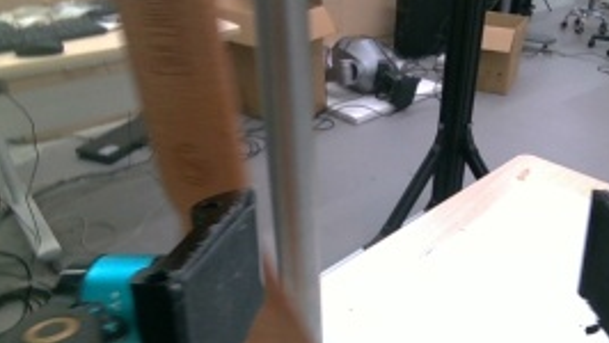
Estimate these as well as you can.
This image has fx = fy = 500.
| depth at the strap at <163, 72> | 0.12 metres |
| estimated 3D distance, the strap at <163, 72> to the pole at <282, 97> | 0.07 metres |
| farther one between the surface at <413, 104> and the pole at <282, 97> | the surface at <413, 104> |
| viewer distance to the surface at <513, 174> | 0.74 metres |
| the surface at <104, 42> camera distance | 1.45 metres |
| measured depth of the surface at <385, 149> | 2.20 metres |
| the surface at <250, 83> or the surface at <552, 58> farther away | the surface at <552, 58> |
